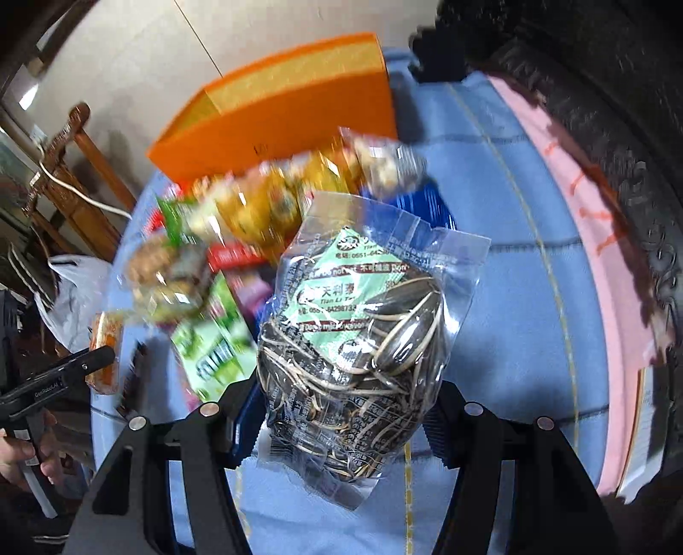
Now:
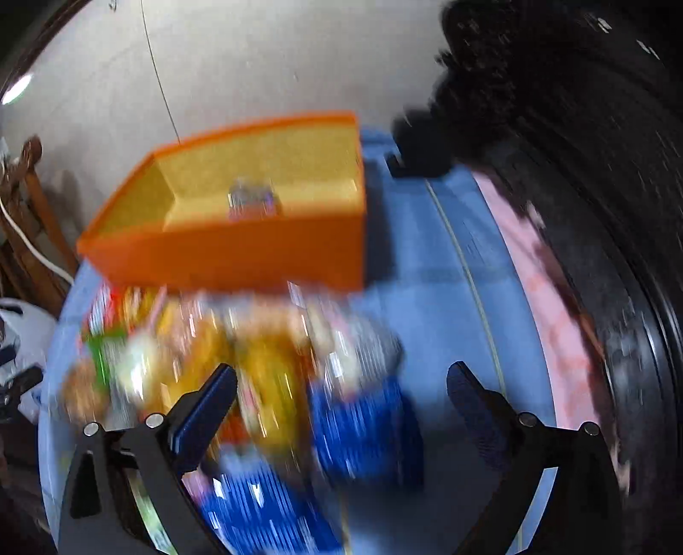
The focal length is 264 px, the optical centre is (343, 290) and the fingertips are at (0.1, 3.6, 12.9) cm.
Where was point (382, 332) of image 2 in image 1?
[414, 153]
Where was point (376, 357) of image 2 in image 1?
[410, 162]
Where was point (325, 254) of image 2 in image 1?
[363, 106]
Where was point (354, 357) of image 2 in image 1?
[392, 162]
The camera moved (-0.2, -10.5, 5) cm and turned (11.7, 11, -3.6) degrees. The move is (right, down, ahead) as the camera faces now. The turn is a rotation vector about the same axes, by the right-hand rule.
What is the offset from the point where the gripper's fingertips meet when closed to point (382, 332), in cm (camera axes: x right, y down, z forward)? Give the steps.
Match in image 1: (414, 153)
Lens distortion: too large to triangulate
Depth ~ 18.6 cm
Right of the camera ~ 2.8 cm
Down from the camera ~ 3.1 cm
From the fingertips = (right, down, depth) - fingertips = (2.8, 3.1, 18.6) - (0.1, 3.6, 12.9) = (2.7, -0.5, 5.7) cm
Would the fingertips close on that exact spot? no
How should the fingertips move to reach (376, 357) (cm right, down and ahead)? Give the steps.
Match in image 1: (410, 162)
Lens distortion: too large to triangulate
Depth ~ 17.3 cm
Right of the camera ~ 2.3 cm
Down from the camera ~ 4.6 cm
From the fingertips = (right, down, depth) - fingertips = (2.3, 4.6, 17.3) - (0.1, 3.6, 12.9) = (2.2, 1.0, 4.4) cm
Would the fingertips close on that exact spot? no
